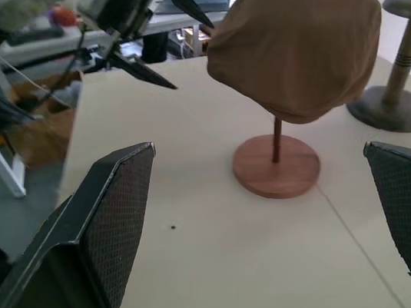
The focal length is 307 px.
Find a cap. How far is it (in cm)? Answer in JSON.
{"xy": [297, 41], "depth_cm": 33.1}
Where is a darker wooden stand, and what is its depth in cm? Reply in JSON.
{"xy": [406, 57], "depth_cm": 55.1}
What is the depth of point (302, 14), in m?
0.34
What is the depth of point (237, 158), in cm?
49.6
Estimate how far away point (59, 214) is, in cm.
6.3
